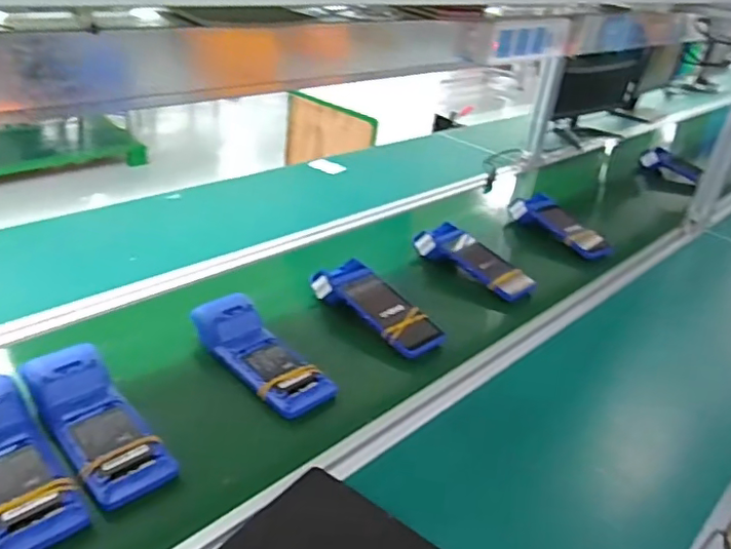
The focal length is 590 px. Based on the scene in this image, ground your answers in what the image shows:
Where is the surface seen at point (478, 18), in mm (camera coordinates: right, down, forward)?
(142, -318, 758)

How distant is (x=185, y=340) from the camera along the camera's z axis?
0.854 meters

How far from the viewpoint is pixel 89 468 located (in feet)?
1.939

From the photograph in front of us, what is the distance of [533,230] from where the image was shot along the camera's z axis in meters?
1.249

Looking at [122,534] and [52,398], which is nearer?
[122,534]

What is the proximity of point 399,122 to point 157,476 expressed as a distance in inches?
90.81

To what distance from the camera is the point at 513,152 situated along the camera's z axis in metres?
1.553

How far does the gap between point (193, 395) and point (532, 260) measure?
31.36 inches

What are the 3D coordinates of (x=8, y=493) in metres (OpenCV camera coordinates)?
(-0.343, 0.211, 0.565)

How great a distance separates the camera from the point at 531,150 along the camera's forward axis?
1.527 metres

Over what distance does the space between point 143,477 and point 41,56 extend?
391 millimetres

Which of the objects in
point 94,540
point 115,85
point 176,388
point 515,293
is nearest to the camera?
point 115,85

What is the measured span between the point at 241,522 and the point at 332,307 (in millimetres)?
452

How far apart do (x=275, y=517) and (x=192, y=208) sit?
2.525ft

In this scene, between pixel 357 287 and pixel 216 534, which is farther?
pixel 357 287

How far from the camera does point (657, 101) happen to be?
91.62 inches

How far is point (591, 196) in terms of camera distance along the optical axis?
83.21 inches

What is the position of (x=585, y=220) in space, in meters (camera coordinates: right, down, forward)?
(0.839, -0.204, 2.253)

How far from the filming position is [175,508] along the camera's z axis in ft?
1.945

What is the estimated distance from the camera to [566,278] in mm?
1250

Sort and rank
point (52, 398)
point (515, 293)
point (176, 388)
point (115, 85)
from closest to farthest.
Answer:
point (115, 85), point (52, 398), point (176, 388), point (515, 293)

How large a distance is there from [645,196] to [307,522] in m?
2.365
